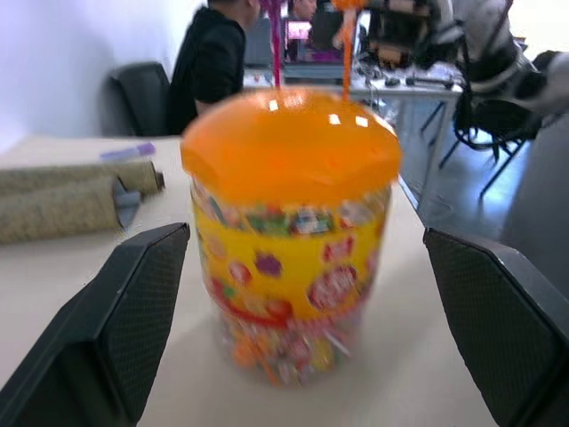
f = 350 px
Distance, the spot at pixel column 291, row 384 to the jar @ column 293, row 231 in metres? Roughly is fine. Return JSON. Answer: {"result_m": 0.14}
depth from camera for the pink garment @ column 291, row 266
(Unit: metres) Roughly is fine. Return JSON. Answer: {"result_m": null}
